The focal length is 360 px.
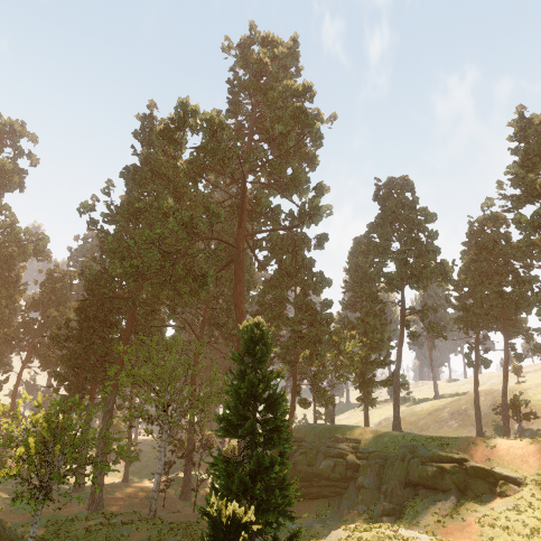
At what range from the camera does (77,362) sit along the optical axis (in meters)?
35.7

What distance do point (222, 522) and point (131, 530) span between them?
20366mm

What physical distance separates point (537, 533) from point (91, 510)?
112 feet

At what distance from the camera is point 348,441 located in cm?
3595

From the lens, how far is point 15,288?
52.2m

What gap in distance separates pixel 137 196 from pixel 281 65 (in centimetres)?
2631

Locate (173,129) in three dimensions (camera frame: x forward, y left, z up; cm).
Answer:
(3366, 910, 1287)

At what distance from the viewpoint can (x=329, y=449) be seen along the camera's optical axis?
112 ft

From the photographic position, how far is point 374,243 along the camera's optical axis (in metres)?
43.7

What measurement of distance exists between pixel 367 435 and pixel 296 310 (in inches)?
585

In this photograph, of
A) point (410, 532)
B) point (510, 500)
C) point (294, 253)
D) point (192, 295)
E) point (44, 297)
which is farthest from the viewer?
point (44, 297)

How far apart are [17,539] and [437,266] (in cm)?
4438

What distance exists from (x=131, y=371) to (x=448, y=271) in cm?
3414

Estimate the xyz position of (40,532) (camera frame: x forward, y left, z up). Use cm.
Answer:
(2597, 1832, -2087)

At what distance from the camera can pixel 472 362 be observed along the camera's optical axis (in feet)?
149

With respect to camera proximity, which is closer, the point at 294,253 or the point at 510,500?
the point at 510,500

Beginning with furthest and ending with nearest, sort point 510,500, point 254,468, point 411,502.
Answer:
point 411,502 → point 510,500 → point 254,468

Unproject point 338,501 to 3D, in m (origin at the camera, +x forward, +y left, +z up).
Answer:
(32.00, -6.25, -21.42)

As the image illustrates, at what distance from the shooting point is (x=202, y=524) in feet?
95.6

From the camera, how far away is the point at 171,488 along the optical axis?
39514 millimetres

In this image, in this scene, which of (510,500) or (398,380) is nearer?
(510,500)

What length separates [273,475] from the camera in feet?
48.0

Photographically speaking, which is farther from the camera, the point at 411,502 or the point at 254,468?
the point at 411,502
